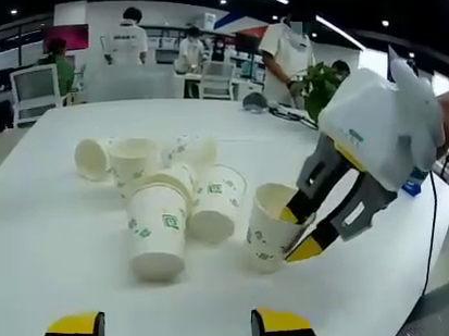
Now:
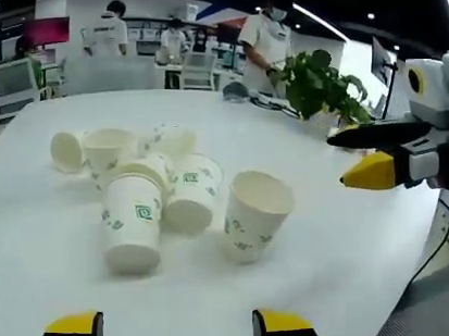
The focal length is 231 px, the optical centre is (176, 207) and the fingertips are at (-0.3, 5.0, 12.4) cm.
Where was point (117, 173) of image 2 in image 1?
[143, 183]
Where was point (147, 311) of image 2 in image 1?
[169, 318]
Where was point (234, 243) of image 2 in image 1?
[255, 253]
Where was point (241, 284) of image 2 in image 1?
[262, 293]
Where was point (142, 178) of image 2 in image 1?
[168, 188]
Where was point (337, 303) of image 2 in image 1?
[353, 315]
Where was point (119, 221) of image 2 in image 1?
[146, 229]
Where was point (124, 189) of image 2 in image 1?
[150, 199]
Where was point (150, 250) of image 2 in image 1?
[176, 259]
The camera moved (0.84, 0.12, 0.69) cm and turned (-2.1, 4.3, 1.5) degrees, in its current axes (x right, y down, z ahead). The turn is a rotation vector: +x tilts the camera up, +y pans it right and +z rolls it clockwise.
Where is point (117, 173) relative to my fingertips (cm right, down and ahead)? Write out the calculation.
Same point in image 1: (143, 183)
Lens distortion: small
With the camera's turn undone = (143, 183) rotated by (2.1, -4.3, -1.5) degrees = (124, 175)
Parallax in x = 124 - 117 = 7 px, too small to triangulate
Depth by eye ~ 26.6 cm
Right of the camera = (x - centre x) * depth / focal length = (117 - 176) * 26.6 / 231 = -6.8 cm
Down from the camera = (y - centre y) * depth / focal length = (173 - 207) * 26.6 / 231 = -3.9 cm
Offset = (right, down, depth) - fingertips = (-6.8, -3.9, 26.6) - (-0.3, 5.0, 12.4) = (-6.5, -8.9, 14.2) cm
Between the fingers? no
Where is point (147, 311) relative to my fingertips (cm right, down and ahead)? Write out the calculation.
Same point in image 1: (169, 318)
Lens distortion: too large to triangulate
Depth by eye ~ 19.7 cm
Right of the camera ~ -2.7 cm
Down from the camera ~ 9.6 cm
Offset = (right, down, depth) - fingertips = (-2.7, 9.6, 19.7) - (-0.3, 5.0, 12.4) = (-2.4, 4.6, 7.3) cm
Between the fingers? no
